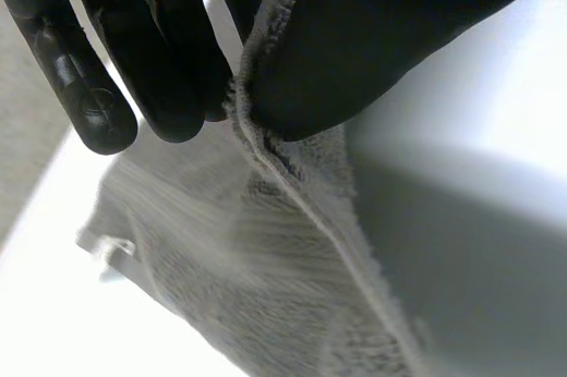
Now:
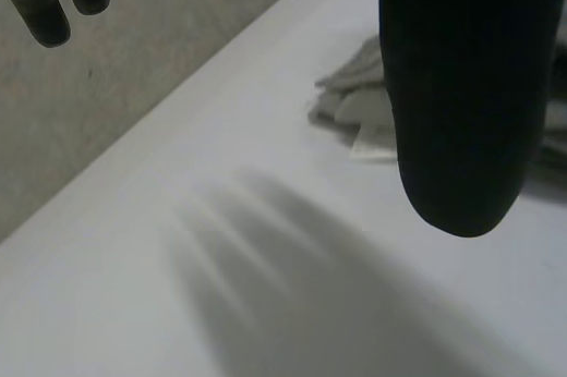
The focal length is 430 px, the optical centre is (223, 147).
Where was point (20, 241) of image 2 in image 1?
[21, 236]
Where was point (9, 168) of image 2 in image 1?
out of view
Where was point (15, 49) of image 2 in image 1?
out of view
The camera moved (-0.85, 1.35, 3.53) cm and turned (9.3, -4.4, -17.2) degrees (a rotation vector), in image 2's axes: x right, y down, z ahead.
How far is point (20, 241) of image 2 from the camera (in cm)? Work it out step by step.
Match in image 1: (21, 236)
Lens distortion: small
Without the rotation = (21, 236) rotated by (-9.3, 4.4, 17.2) degrees = (26, 246)
Parallax in x = 26 − 20 = 6 px, too small to triangulate
Depth by eye ≈ 57.6 cm
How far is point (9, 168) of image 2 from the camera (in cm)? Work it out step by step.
Match in image 1: out of view, so can't triangulate
Depth by eye ≈ 60.9 cm
